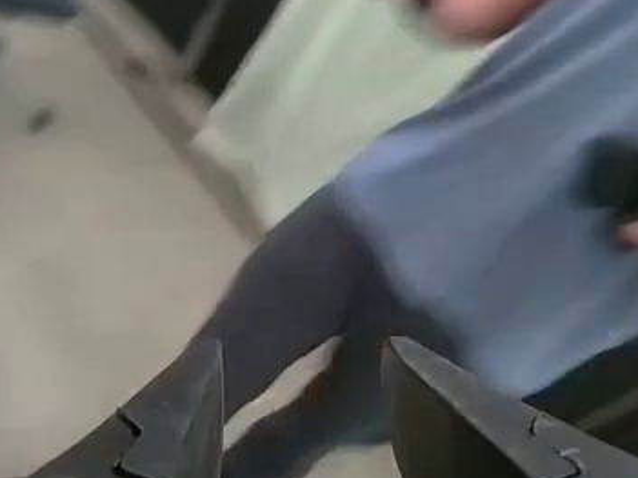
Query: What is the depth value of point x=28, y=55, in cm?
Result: 231 cm
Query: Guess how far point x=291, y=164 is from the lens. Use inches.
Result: 88 in
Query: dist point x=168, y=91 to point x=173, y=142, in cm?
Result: 39 cm
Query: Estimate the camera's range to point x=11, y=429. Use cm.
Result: 127 cm
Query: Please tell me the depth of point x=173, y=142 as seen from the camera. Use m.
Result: 2.51 m
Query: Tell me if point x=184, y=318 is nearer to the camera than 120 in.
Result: yes
